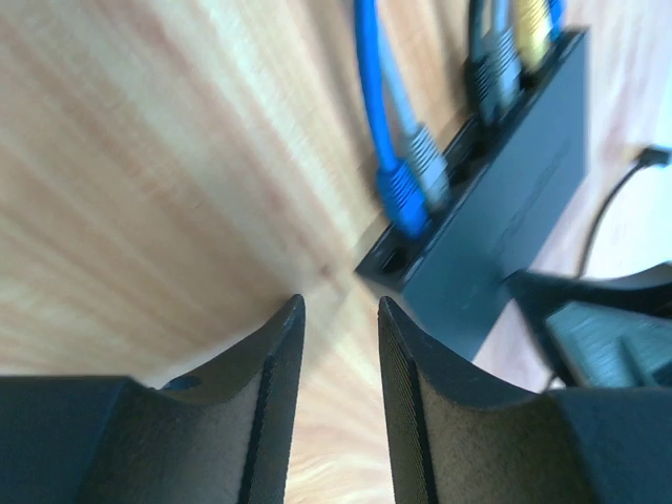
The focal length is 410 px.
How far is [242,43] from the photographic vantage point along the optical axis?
105 millimetres

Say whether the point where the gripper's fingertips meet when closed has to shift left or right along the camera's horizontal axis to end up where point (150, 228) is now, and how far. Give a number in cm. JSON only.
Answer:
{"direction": "left", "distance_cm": 4.8}

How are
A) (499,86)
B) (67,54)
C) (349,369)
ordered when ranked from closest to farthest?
(67,54)
(499,86)
(349,369)

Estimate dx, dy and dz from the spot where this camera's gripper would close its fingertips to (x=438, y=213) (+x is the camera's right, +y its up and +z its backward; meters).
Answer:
(0.039, 0.037, -0.014)

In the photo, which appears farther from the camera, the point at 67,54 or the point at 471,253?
the point at 471,253

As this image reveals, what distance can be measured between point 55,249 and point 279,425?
0.214 ft

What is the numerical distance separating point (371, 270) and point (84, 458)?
135 mm

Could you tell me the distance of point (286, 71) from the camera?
117 millimetres

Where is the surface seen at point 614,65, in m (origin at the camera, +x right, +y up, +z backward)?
(0.202, 0.141, -0.300)

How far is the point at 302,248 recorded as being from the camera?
5.66 inches

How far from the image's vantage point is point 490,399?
6.8 cm

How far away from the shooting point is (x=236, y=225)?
0.401 feet

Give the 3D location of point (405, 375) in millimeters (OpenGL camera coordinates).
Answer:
(13, -26, -88)

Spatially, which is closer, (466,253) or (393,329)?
(393,329)

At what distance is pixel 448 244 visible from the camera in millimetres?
164

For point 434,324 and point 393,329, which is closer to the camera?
point 393,329

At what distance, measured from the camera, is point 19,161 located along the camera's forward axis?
8.2cm

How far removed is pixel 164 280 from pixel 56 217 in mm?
31

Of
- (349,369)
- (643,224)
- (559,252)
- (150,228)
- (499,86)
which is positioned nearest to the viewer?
(150,228)

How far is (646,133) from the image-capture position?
0.43 m

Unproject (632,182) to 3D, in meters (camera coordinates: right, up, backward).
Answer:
(0.333, 0.084, -0.466)

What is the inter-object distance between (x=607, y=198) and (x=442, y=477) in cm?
43.6

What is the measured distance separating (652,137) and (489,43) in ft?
1.39

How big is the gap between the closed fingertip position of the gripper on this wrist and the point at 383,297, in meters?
0.02

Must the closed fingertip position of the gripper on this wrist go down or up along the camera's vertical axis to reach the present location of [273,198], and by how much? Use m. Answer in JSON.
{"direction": "up", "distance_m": 0.038}

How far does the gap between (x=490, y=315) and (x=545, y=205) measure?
0.07 m

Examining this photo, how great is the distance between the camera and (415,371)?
0.09 meters
